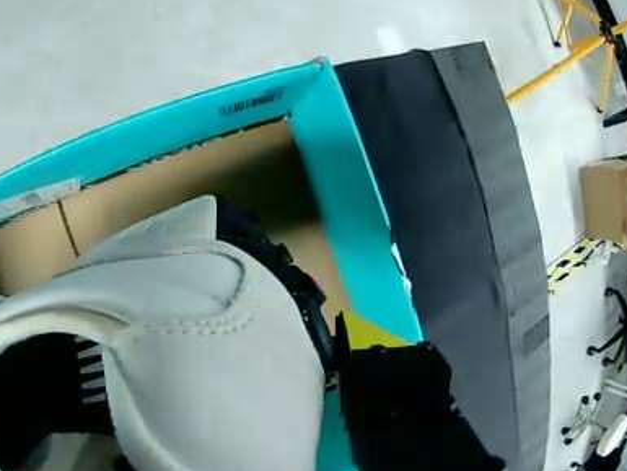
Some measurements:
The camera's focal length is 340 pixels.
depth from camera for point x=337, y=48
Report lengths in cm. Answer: Around 108.1 centimetres.
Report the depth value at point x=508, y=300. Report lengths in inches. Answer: That's 16.4 inches.
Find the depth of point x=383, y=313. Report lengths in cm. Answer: It's roughly 26.2 centimetres from the lens.
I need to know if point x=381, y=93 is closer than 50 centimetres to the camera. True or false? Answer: True.
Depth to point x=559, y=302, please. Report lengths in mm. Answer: The depth is 1438 millimetres.
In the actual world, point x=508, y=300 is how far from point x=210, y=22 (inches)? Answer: Around 46.4 inches.
